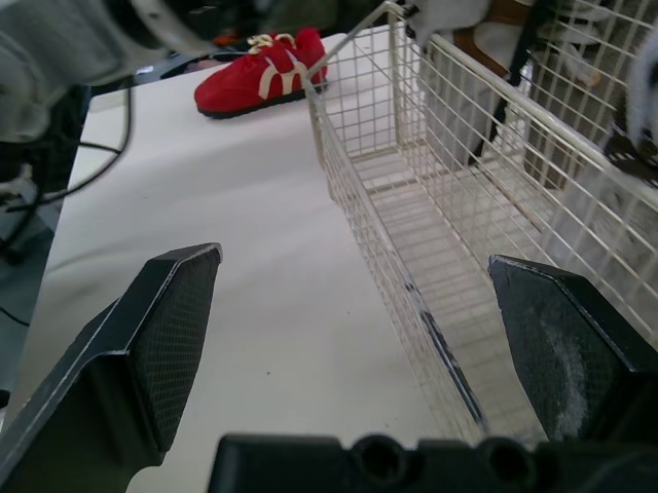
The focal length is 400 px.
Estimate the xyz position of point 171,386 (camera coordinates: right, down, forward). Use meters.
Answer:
(-0.028, 0.025, 0.071)

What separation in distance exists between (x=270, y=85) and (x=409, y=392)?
1.246 ft

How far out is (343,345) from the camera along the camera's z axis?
232 mm

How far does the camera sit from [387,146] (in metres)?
0.362

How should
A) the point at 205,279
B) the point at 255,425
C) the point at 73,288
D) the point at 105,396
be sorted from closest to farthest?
the point at 105,396 → the point at 205,279 → the point at 255,425 → the point at 73,288

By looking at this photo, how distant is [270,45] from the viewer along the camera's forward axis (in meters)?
0.461

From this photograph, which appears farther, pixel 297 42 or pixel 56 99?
pixel 297 42

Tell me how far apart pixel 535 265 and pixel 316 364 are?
161 mm

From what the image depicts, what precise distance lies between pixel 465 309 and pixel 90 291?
26.9 cm

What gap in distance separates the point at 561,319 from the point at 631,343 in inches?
0.46

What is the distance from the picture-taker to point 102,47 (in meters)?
0.211

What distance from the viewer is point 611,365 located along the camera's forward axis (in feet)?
0.201

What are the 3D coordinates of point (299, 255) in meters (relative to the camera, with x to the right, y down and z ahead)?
(-0.020, 0.006, 0.287)

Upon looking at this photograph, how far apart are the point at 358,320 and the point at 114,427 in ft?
0.616

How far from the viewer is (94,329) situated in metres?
0.063

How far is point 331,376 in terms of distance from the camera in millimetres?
220

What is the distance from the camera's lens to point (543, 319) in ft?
0.256

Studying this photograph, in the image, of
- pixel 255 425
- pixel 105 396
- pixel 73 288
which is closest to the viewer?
pixel 105 396

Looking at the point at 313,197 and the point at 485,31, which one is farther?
the point at 313,197

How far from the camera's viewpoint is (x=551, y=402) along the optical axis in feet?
0.244

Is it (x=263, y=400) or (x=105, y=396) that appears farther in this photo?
(x=263, y=400)

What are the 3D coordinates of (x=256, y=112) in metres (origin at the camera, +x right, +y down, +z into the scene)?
(-0.083, -0.155, 0.464)

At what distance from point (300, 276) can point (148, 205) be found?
0.182 metres
